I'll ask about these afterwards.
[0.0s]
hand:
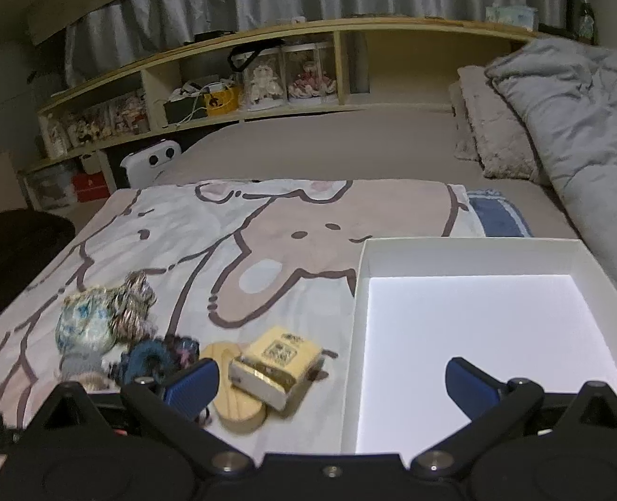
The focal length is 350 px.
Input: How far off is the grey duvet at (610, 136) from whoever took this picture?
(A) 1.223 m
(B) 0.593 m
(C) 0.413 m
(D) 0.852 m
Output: C
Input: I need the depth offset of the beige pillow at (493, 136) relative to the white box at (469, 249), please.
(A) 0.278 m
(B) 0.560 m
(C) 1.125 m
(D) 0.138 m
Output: A
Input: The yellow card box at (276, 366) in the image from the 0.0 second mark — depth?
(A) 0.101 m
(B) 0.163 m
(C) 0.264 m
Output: C
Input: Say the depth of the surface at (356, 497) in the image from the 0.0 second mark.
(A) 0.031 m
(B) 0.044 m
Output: B
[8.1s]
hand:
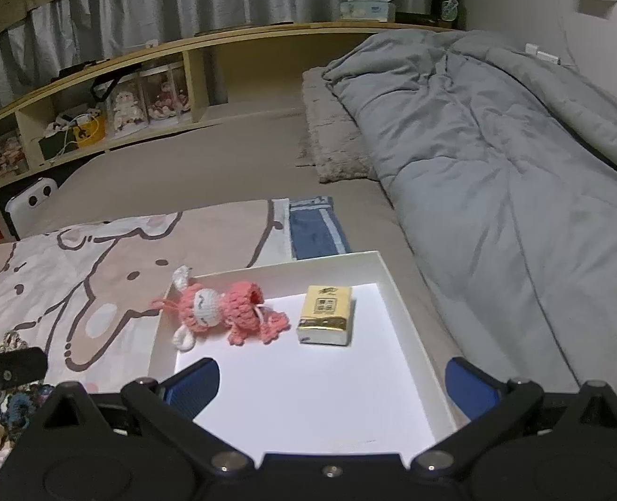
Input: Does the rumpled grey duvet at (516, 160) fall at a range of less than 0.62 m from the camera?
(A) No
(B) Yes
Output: B
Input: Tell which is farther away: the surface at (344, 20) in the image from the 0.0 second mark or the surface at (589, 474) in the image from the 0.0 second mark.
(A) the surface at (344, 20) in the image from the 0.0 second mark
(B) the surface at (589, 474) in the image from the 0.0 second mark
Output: A
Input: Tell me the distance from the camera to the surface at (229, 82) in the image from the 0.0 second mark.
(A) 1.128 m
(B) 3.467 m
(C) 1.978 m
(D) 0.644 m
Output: A
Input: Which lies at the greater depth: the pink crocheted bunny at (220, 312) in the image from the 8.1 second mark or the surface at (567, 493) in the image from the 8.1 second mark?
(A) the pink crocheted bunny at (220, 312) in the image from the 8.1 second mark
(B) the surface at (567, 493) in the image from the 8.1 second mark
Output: A
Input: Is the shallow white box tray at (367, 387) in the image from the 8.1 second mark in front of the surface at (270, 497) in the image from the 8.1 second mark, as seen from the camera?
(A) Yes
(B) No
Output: B
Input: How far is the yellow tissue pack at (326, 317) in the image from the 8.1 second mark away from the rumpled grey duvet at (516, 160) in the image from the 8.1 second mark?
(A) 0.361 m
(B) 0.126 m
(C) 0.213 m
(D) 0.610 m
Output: A
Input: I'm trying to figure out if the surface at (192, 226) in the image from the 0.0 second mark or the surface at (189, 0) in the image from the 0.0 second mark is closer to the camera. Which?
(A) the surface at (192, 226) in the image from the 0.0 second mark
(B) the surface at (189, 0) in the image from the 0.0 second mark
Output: A
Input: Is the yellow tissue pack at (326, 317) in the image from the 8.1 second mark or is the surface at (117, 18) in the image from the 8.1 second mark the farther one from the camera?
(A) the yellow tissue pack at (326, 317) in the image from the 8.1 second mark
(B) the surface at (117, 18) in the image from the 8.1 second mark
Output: B
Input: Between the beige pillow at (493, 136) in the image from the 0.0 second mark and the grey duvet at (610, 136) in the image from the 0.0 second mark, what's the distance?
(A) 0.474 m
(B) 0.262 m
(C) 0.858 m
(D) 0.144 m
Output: B
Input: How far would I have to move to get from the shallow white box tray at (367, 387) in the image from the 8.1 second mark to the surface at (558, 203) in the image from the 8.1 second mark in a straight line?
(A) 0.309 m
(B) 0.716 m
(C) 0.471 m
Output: A
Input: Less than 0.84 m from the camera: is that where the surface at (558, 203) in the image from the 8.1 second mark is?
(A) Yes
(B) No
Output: A
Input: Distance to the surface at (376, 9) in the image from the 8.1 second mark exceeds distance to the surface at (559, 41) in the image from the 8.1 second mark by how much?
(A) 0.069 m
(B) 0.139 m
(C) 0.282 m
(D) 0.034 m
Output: C
